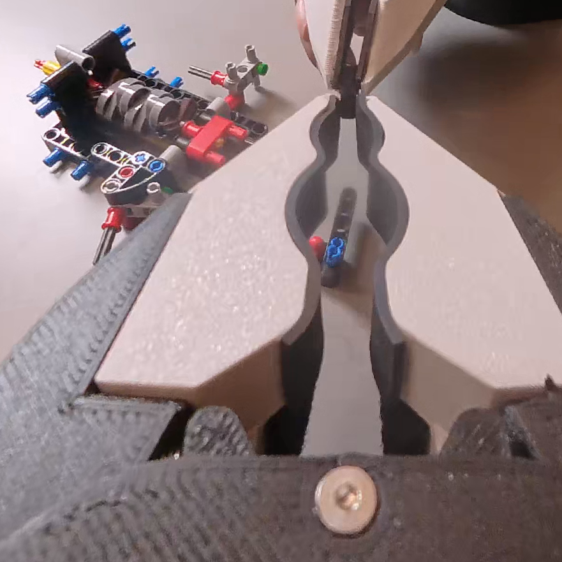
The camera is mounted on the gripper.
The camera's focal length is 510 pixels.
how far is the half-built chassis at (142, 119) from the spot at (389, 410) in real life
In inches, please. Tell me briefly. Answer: I'd say 6.0 inches.
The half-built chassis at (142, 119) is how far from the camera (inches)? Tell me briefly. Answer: Estimated at 8.6 inches.
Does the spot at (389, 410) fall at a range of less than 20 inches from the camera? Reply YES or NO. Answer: YES
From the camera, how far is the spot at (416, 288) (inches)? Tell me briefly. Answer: About 3.1 inches from the camera.
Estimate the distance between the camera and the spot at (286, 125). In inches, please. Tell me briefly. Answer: The depth is 4.4 inches.
